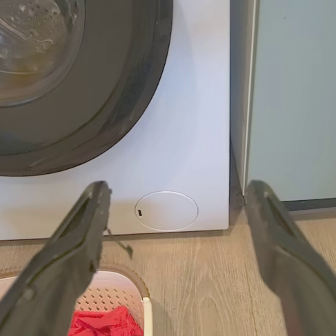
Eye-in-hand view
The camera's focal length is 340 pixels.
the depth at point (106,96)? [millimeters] Approx. 411 mm
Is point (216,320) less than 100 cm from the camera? Yes
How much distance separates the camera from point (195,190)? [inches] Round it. Approx. 23 in
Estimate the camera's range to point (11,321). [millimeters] Approx. 70 mm
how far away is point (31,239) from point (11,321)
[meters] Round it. Approx. 0.67 m
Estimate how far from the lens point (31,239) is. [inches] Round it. Approx. 27 in
